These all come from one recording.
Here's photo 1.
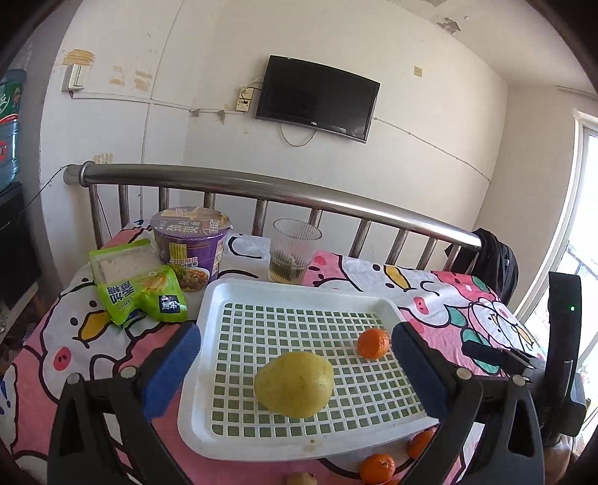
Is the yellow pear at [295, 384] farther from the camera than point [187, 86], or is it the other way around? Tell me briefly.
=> I think point [187, 86].
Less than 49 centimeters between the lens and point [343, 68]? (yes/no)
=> No.
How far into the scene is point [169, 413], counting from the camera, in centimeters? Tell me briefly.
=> 16.9 centimeters, roughly.
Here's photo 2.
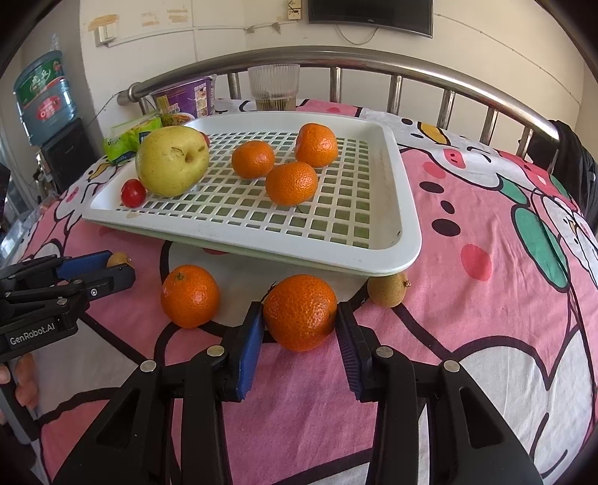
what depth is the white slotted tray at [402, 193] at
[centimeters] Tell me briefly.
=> Roughly 15.3 centimeters.
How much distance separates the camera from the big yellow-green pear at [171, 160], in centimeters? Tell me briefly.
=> Roughly 15.9 centimeters.
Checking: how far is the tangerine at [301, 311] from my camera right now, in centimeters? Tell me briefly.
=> The camera is 10.2 centimeters from the tangerine at [301, 311].
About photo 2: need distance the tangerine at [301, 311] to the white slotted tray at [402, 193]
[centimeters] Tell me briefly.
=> 11.4 centimeters
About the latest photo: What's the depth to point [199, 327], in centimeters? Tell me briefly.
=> It's about 12.7 centimeters away.
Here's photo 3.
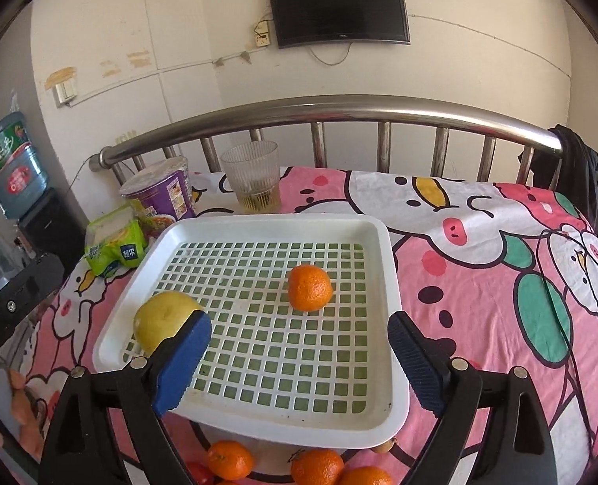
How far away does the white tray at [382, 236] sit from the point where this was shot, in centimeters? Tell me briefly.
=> Its depth is about 26.8 centimeters.
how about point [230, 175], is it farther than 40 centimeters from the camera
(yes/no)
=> No.
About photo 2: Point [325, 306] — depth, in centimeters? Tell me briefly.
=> Close to 10.4 centimeters.
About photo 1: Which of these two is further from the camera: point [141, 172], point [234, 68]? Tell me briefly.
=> Point [234, 68] is farther.
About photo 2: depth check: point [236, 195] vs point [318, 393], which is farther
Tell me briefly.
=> Point [236, 195] is deeper.
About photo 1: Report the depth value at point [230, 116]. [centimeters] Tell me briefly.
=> Approximately 129.9 centimeters.
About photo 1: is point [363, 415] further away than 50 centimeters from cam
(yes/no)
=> No.
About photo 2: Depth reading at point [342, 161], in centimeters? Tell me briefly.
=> It's 23.2 centimeters away.
